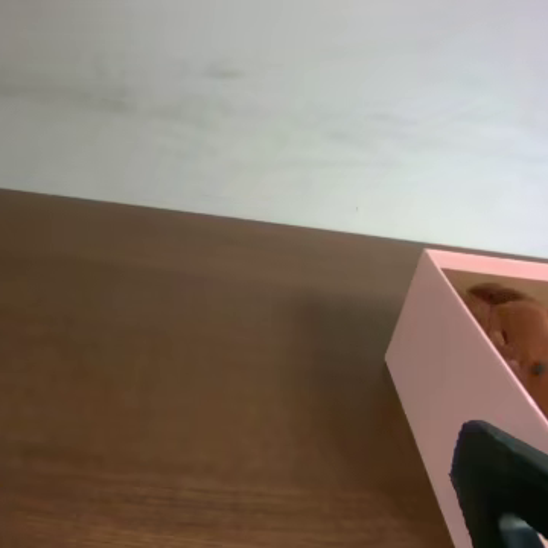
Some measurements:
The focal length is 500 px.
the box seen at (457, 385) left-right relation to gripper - Right
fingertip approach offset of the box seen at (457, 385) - 16 centimetres
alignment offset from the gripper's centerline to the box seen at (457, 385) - Right 14 centimetres, down 12 centimetres
